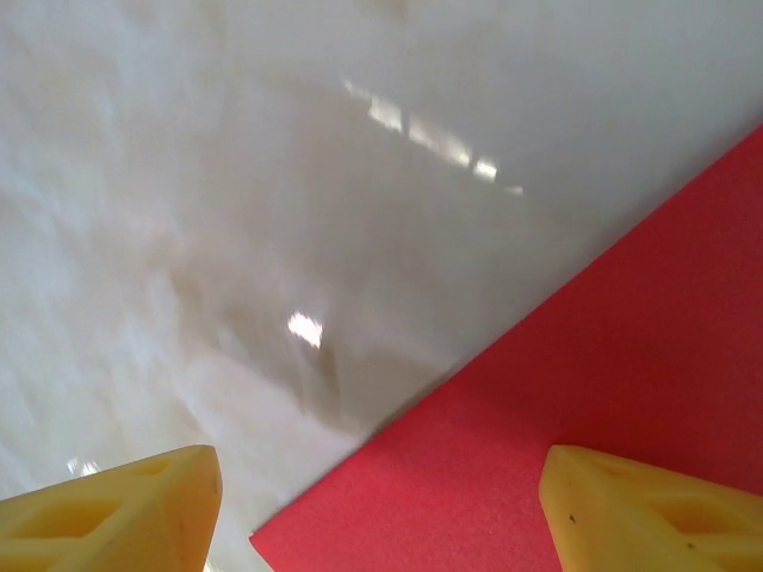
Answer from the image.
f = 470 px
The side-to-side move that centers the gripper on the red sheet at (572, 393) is 35 mm right.
